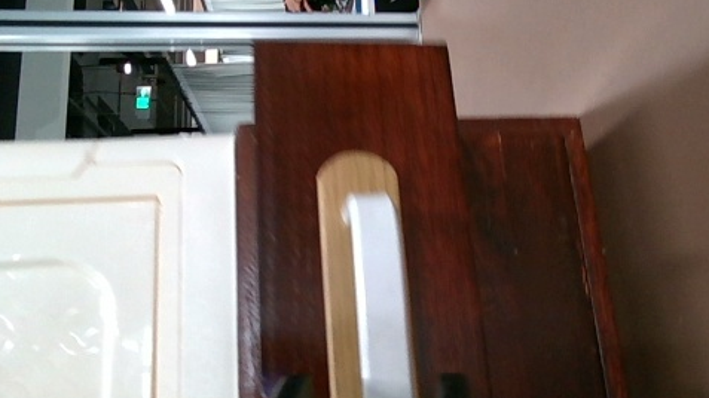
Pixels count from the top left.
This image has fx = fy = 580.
i need the depth for the white handle near [381, 361]
No need to be exact.

roughly 5 in

